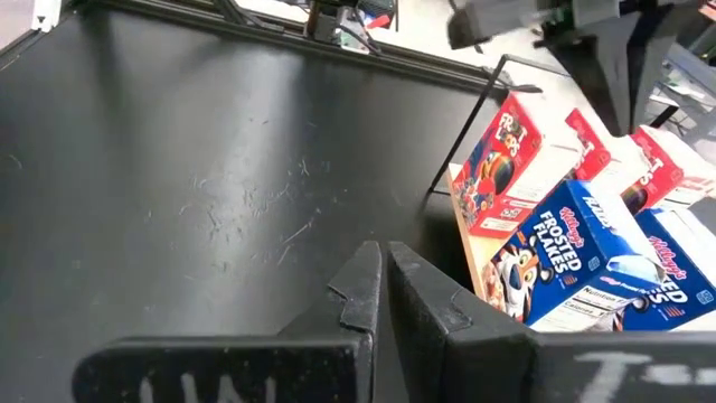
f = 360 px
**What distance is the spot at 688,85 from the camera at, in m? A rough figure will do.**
3.03 m

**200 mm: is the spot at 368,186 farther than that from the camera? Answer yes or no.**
yes

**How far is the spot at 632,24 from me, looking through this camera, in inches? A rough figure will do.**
7 in

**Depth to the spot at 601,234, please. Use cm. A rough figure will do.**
21 cm

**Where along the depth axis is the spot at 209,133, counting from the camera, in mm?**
427 mm

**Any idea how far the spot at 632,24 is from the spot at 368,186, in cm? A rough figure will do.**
29 cm

